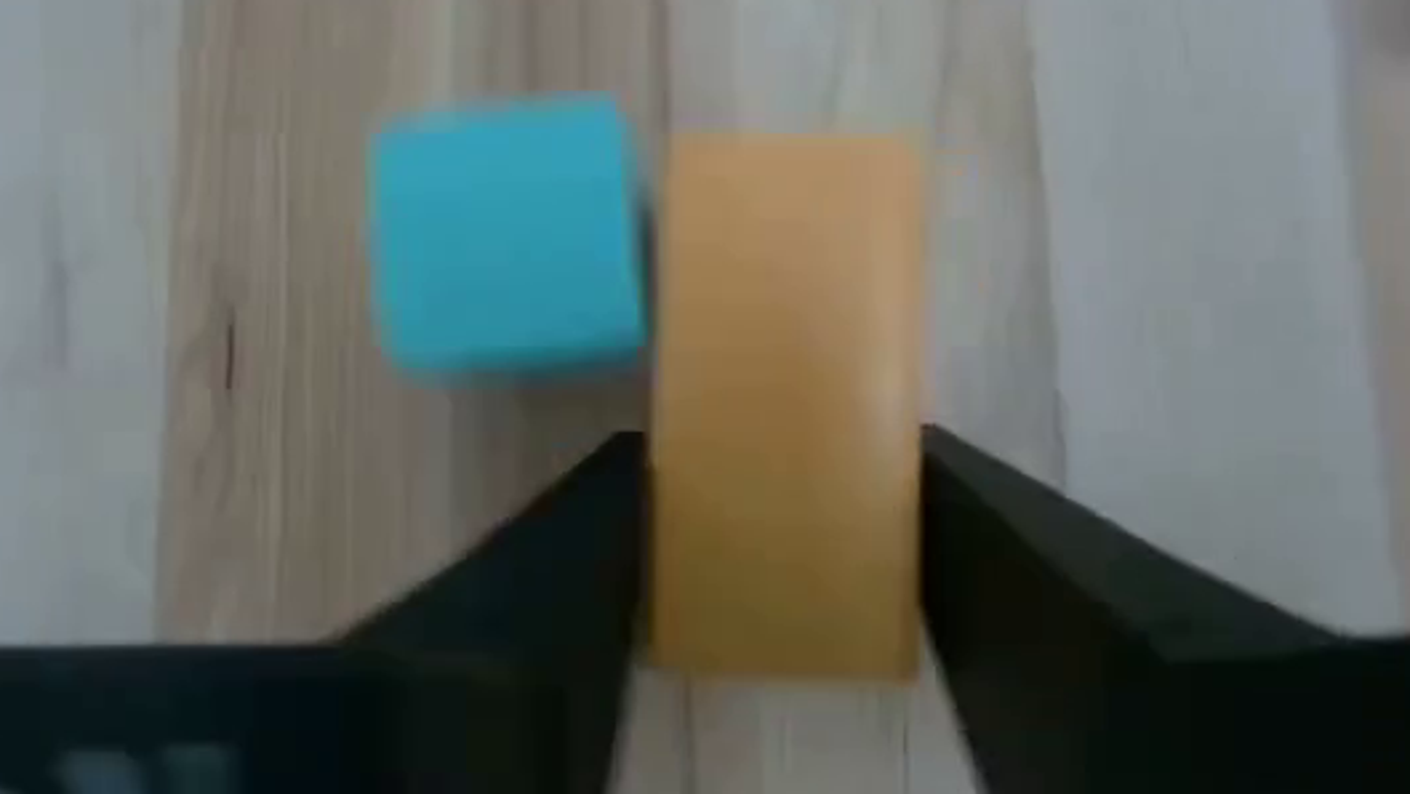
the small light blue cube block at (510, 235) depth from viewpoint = 9.6 centimeters.
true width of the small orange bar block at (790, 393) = 2.9 centimeters.
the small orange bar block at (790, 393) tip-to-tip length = 5.8 centimeters.
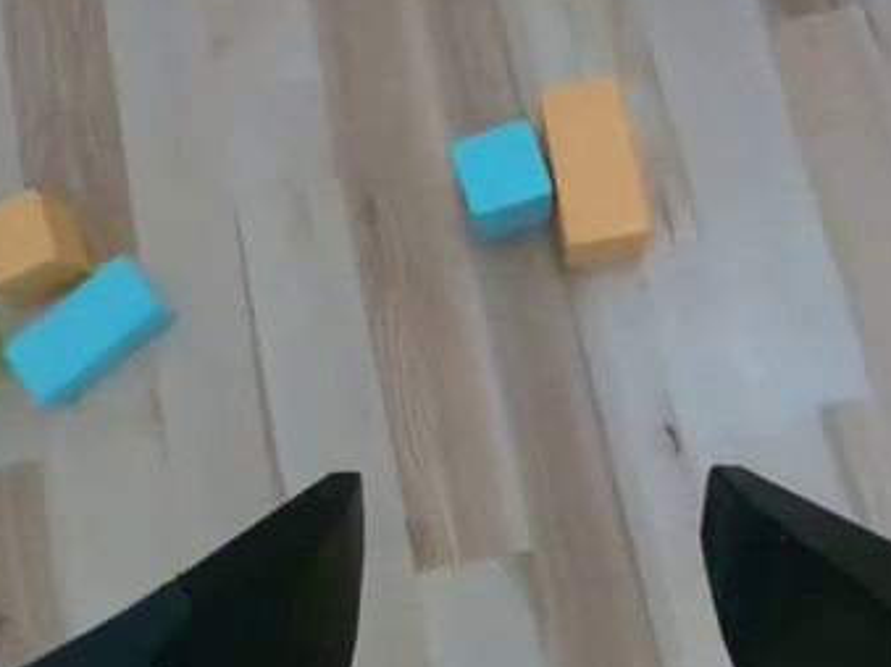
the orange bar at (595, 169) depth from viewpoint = 29.9 centimeters.
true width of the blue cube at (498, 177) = 3.2 centimeters.
